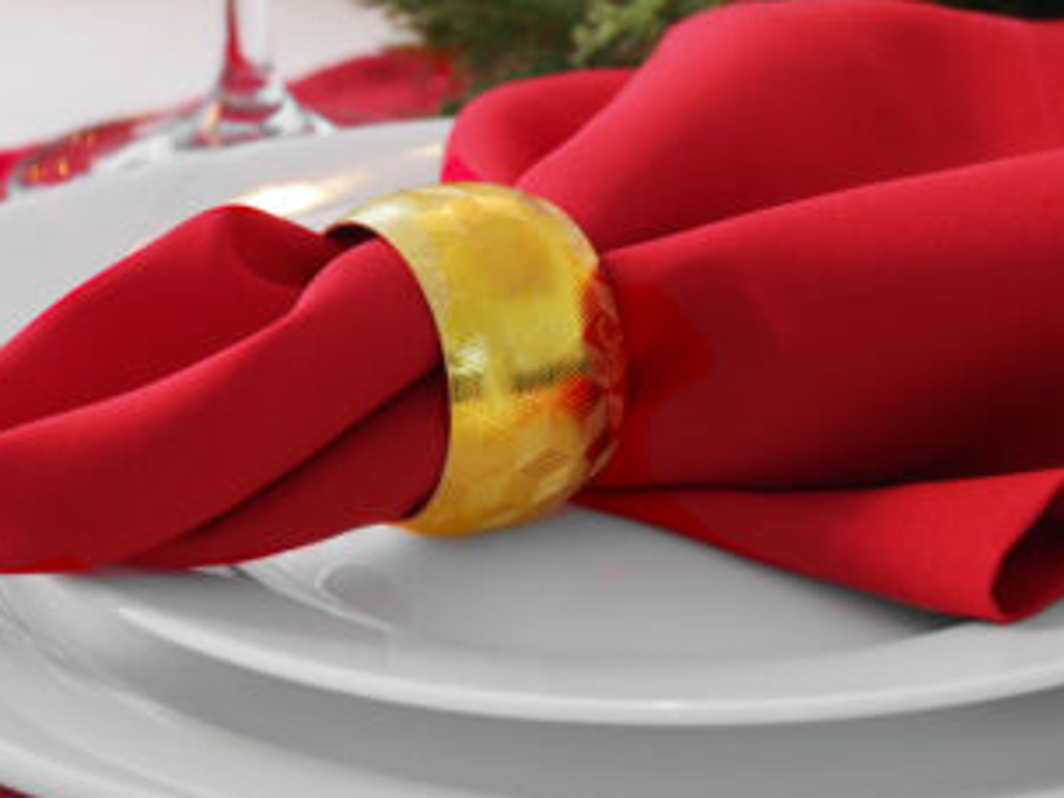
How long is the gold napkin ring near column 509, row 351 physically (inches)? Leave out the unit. 2.0
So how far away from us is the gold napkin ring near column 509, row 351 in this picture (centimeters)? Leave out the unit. 78.2
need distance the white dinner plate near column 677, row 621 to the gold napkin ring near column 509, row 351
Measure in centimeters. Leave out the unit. 4.7
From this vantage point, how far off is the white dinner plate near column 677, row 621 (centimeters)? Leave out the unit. 77.6
